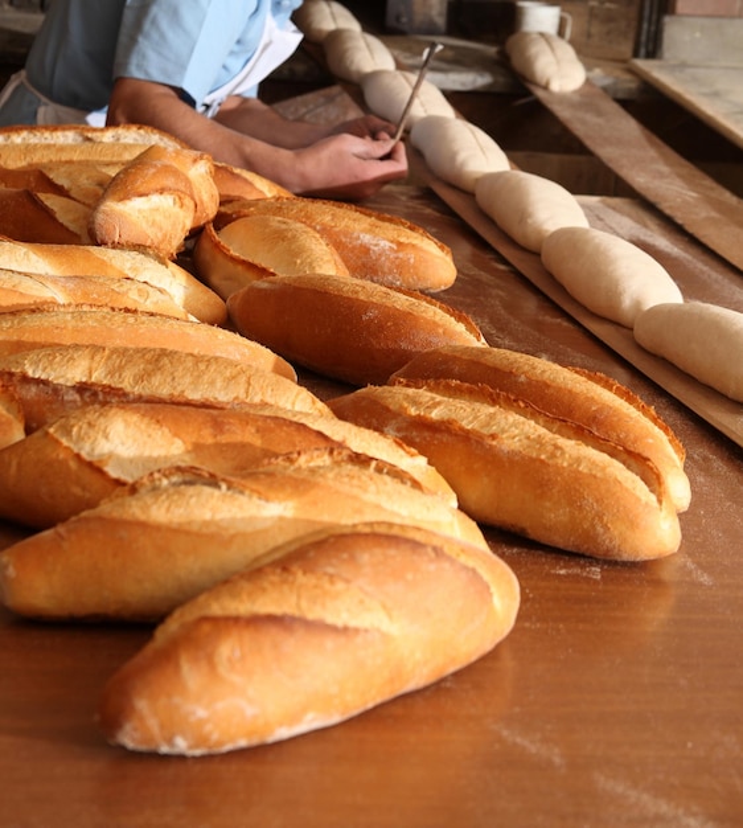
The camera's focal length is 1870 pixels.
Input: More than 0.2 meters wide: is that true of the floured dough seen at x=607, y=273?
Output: No
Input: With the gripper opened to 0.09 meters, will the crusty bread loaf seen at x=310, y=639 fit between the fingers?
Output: No
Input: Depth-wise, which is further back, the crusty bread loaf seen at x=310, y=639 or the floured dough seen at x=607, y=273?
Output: floured dough
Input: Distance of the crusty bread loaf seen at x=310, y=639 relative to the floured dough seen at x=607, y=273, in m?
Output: 0.90
